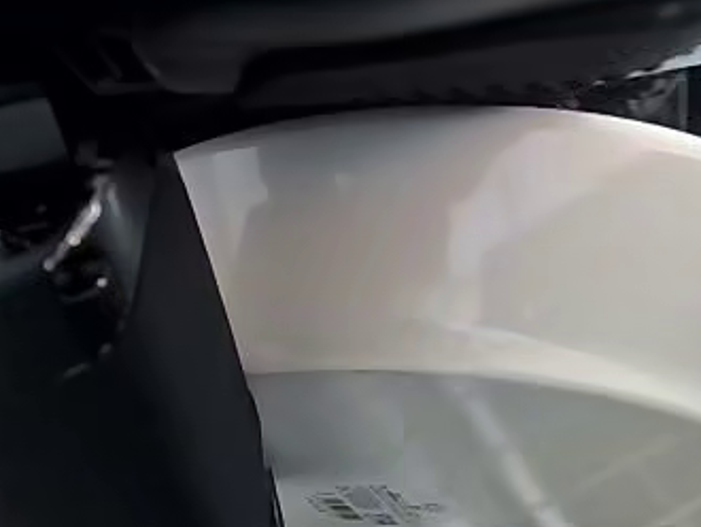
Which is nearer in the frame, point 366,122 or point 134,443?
point 134,443

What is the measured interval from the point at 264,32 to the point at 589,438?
7.2cm

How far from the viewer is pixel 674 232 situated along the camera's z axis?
9.0cm

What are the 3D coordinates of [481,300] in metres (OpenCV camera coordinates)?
(0.016, 0.005, 0.085)

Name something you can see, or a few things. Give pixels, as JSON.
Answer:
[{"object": "white bowl", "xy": [544, 351]}]

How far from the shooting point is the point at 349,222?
0.287ft

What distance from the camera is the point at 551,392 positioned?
3.39 inches

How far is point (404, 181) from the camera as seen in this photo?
0.087 meters

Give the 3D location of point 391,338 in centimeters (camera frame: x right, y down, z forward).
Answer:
(0.5, 1.0, 8.4)

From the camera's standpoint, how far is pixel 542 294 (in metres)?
0.087

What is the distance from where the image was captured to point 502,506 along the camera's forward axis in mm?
111

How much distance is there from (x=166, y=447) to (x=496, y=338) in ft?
0.145

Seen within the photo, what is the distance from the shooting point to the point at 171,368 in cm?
6.0

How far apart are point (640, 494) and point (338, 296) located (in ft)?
0.196

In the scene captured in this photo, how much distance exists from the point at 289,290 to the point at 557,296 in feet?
0.114

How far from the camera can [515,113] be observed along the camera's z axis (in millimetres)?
89

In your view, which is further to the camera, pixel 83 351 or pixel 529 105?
pixel 529 105
